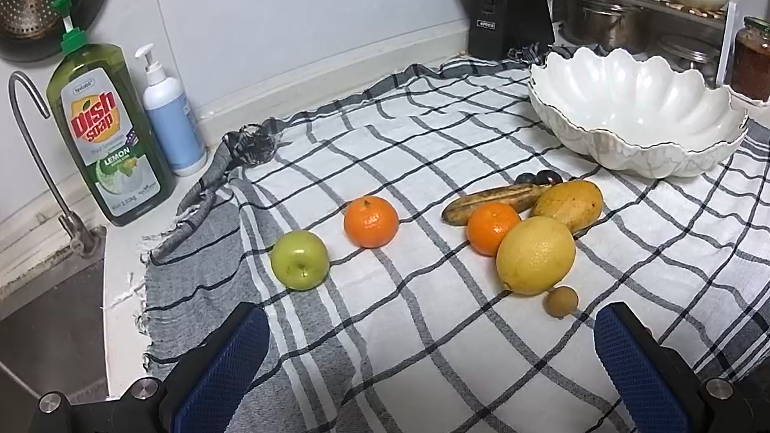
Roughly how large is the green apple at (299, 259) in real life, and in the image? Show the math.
Real size ≈ 4.7 cm
Edge pixels: (299, 230), (299, 290)
Size in the image = 290 − 230 = 60 px
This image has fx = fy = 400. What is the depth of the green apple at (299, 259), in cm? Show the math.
Distance = focal length × real size ÷ size in the image = 400 × 4.7 ÷ 60 = 31.3 cm
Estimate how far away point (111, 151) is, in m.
0.353
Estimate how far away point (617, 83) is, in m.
0.526
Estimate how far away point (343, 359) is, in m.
0.260
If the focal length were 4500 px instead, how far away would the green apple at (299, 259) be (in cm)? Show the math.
Distance = focal length × real size ÷ size in the image = 4500 × 4.7 ÷ 60 = 352.5 cm
